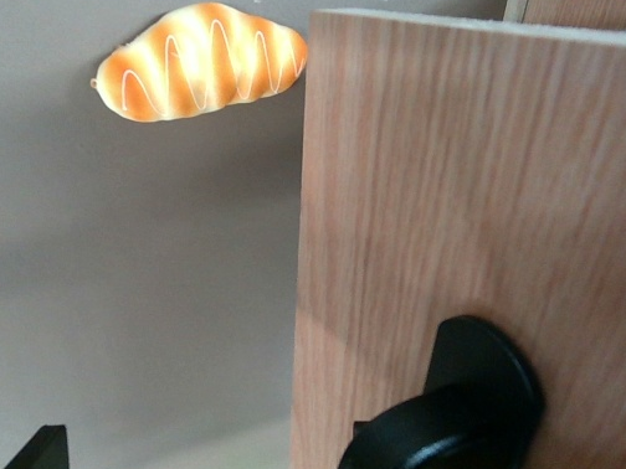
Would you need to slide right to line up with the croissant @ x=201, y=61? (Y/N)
N

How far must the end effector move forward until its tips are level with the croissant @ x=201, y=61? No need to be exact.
Close to 0.14 m.

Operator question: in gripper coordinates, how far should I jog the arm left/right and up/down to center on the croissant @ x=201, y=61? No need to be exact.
The gripper should go 0.01 m left and 0.14 m up.

